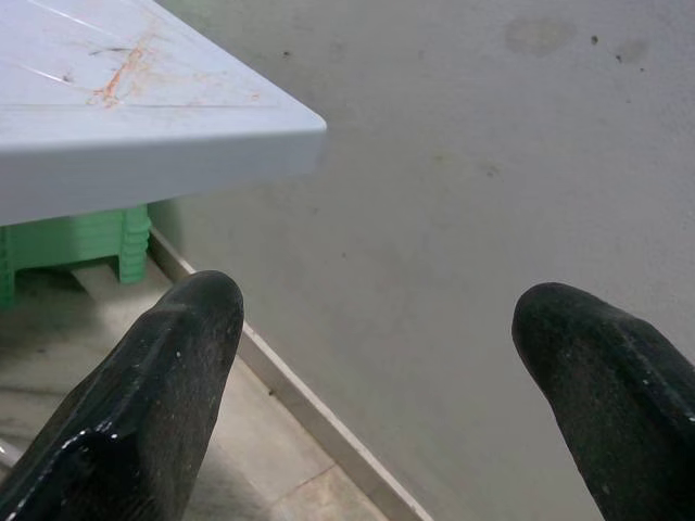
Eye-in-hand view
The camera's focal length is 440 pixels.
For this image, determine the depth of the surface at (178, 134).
The camera depth at the surface at (178, 134) is 28.4 centimetres.
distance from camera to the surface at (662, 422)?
The estimated depth of the surface at (662, 422) from the camera is 6.1 centimetres.
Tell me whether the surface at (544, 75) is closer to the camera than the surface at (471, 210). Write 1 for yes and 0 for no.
1
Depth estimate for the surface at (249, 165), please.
The distance from the camera to the surface at (249, 165) is 34.0 centimetres.
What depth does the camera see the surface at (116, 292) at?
The surface at (116, 292) has a depth from the camera of 104.1 centimetres.
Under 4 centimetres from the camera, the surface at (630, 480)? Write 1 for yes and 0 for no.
0
